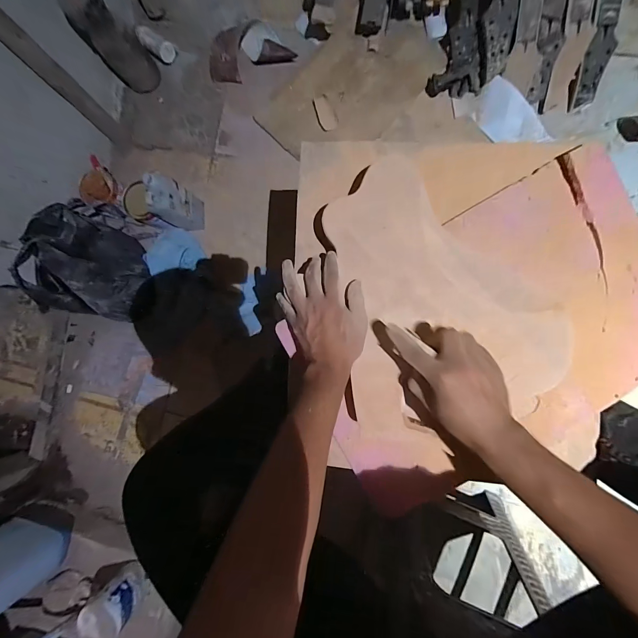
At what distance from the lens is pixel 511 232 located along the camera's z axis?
0.460 metres

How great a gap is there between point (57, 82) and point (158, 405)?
90.9cm

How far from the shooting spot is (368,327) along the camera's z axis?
44.0cm

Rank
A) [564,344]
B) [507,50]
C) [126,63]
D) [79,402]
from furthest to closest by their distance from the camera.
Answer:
[79,402]
[126,63]
[507,50]
[564,344]

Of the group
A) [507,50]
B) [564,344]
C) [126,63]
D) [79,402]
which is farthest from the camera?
[79,402]

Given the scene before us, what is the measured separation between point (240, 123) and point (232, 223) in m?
0.307

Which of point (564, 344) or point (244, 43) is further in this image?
point (244, 43)

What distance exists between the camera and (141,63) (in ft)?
3.030

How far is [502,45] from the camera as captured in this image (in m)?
0.787

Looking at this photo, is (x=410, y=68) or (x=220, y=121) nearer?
(x=410, y=68)

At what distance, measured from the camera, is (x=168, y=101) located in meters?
0.985

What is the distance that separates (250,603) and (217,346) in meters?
0.810

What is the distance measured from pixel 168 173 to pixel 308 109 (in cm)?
46.3

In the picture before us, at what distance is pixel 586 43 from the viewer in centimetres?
77.7

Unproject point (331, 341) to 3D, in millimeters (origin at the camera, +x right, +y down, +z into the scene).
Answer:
(16, 29, 410)

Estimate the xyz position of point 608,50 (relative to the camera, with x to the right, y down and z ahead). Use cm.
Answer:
(71.0, -65.7, 77.7)

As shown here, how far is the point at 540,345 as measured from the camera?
426mm

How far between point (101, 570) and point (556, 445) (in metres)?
1.171

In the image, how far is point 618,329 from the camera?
0.444 meters

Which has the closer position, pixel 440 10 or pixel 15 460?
pixel 440 10

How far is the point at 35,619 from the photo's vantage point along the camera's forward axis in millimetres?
919

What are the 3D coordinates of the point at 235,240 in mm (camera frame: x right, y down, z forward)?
(-251, -237, 957)

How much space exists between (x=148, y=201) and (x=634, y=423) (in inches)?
39.25
